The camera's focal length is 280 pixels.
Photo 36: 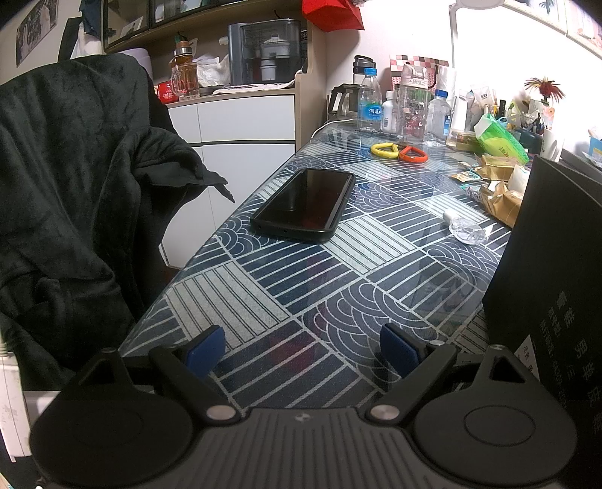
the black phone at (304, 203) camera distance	282 millimeters
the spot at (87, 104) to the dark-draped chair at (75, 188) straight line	108 millimeters
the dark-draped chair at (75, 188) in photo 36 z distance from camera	216 millimeters
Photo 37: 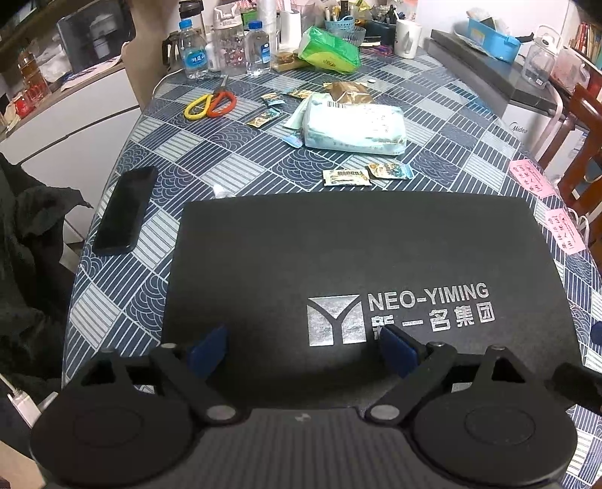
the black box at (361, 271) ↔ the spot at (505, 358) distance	111 millimeters
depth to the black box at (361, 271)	178 millimeters
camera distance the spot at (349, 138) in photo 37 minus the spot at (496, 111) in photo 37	-243 millimeters
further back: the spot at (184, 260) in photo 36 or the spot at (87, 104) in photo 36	the spot at (184, 260) in photo 36
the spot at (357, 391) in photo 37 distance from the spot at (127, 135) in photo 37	955 millimeters
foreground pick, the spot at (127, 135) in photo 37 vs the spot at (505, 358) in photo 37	the spot at (505, 358) in photo 37
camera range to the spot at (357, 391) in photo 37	141 millimeters
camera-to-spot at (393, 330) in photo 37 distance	132 millimeters
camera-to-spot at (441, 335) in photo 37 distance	155 millimeters
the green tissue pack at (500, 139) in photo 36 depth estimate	472 millimeters
